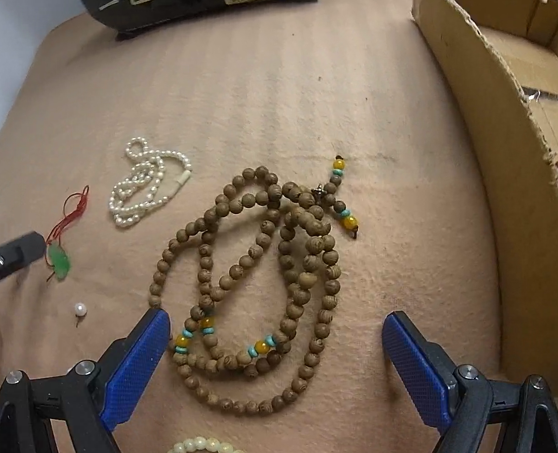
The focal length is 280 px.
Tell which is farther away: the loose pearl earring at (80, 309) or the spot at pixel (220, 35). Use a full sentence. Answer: Of the loose pearl earring at (80, 309) and the spot at pixel (220, 35), the one with the larger depth is the spot at pixel (220, 35).
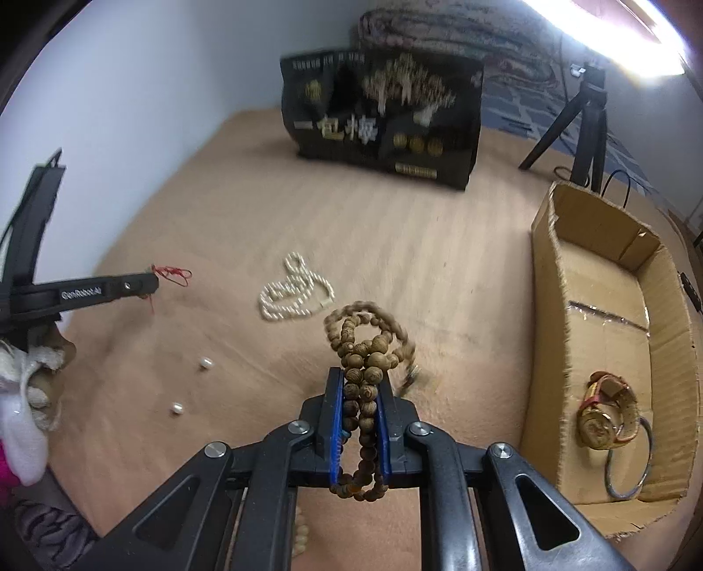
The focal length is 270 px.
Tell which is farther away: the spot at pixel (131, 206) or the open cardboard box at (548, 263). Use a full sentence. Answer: Of the spot at pixel (131, 206) and the open cardboard box at (548, 263), the one with the larger depth is the spot at pixel (131, 206).
